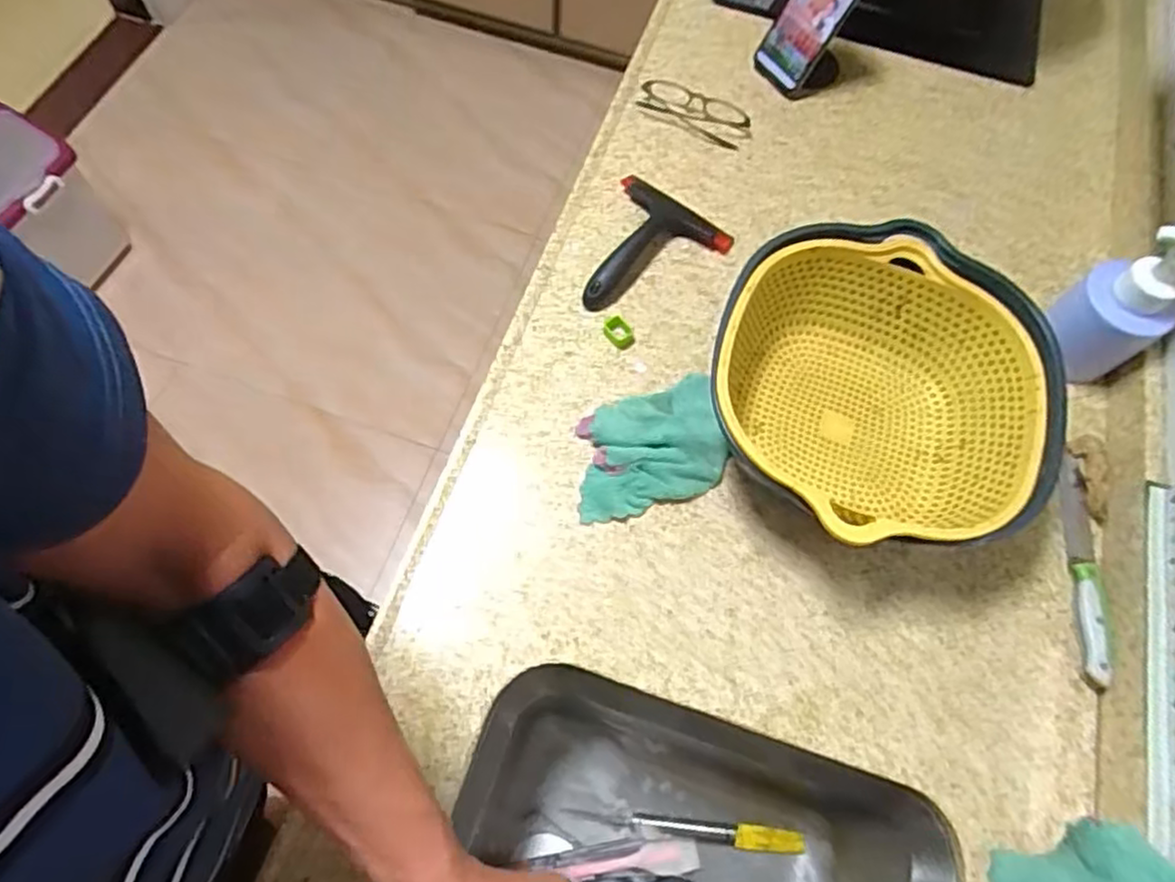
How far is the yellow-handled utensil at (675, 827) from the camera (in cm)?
71.1
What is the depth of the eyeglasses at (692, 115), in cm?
80.4
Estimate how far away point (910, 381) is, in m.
0.56
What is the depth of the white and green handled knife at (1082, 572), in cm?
61.3
